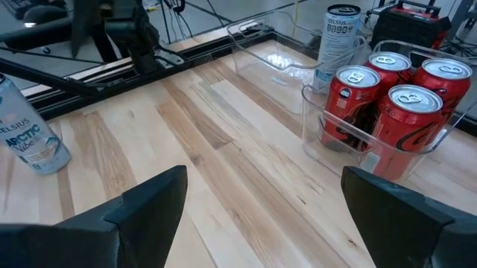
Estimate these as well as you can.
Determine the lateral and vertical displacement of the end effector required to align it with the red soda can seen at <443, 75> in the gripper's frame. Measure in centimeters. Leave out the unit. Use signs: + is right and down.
[24.4, -2.0]
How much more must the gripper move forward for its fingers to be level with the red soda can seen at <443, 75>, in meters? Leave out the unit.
0.218
